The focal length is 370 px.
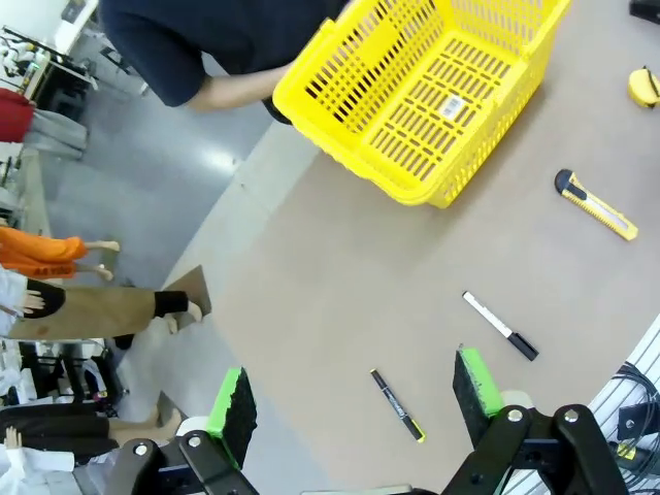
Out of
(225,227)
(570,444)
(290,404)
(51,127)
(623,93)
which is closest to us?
(570,444)

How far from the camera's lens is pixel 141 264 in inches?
90.37

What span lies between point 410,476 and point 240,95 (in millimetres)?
718

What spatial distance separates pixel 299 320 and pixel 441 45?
20.91 inches

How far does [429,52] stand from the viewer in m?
0.56

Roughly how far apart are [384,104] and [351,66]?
0.360ft

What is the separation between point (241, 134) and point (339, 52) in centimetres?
169.1

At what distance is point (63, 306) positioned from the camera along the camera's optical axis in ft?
4.21

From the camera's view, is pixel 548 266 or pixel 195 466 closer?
pixel 195 466

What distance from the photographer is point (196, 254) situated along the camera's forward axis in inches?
80.70

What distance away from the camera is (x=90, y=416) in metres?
1.34

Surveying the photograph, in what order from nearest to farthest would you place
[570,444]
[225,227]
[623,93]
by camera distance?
[570,444]
[623,93]
[225,227]

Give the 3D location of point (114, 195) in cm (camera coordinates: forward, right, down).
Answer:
(259.7, -168.3, -43.5)

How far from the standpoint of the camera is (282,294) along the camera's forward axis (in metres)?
0.65

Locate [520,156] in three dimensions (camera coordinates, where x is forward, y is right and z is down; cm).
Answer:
(48.3, 28.0, -13.7)

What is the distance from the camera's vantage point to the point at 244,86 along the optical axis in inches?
25.20

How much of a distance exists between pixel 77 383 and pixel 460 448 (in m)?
2.41

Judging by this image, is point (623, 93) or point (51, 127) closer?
point (623, 93)

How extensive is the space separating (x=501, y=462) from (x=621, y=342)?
47.2 cm

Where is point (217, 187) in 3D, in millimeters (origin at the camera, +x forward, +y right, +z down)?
(2055, -636, -363)

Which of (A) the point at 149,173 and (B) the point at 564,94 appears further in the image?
(A) the point at 149,173

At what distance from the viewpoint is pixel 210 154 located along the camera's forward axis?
2.13 meters

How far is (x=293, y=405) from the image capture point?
1.979 ft
